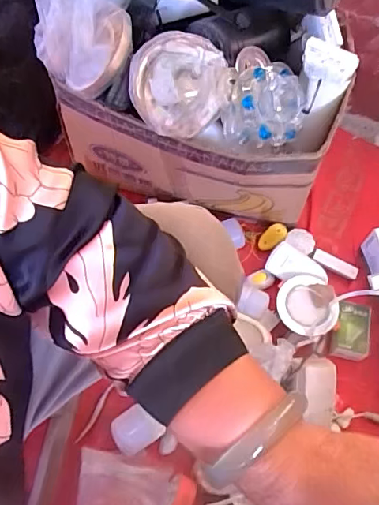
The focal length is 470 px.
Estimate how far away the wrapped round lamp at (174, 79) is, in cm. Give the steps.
Endpoints: (178, 31), (179, 139)
Actual size ≈ 15.1 cm
Size in the image = √((179 − 178)² + (139 − 31)²) = 108 px
Distance = focal length × actual size ÷ size in the image = 470 × 15.1 ÷ 108 = 65.7 cm
